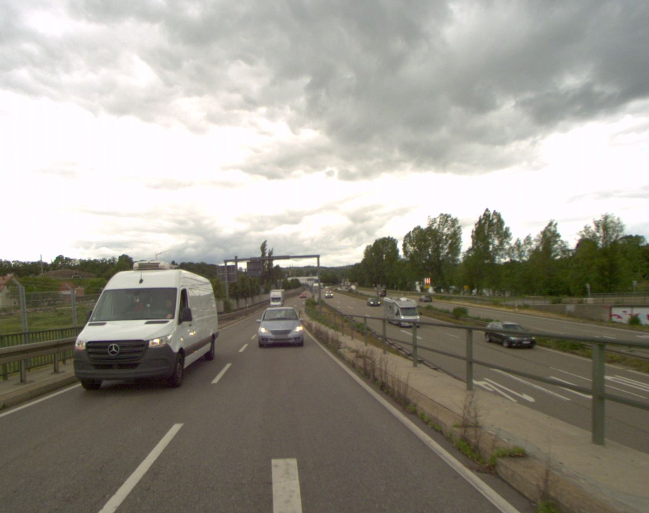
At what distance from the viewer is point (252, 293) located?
67811 mm

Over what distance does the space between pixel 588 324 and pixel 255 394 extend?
146ft

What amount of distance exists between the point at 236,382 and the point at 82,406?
3233 millimetres

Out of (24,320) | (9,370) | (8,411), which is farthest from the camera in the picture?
(24,320)

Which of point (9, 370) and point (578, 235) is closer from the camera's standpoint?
point (9, 370)

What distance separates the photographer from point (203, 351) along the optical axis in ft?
35.0

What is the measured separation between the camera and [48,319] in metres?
10.1

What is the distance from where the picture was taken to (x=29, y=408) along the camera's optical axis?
6554mm

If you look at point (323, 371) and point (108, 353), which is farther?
point (323, 371)

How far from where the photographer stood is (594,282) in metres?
72.1

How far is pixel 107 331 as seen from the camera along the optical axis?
7.51 metres

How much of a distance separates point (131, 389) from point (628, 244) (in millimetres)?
74099

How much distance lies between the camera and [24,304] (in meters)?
9.17

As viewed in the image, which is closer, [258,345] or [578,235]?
[258,345]

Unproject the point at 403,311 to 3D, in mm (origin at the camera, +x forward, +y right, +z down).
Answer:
(45846, 8124, 6127)

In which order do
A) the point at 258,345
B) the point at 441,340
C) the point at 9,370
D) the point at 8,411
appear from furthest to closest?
the point at 441,340, the point at 258,345, the point at 9,370, the point at 8,411

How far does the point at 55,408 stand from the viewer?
21.4 feet

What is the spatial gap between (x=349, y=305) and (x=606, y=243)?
3891 centimetres

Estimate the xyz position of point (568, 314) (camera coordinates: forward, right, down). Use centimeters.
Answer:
(5218, 2808, 715)

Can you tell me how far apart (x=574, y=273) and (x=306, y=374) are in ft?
246

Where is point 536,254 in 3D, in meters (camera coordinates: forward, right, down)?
(80.69, 37.26, 0.27)

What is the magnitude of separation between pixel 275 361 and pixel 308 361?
101 centimetres

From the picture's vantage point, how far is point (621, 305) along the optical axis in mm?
45430
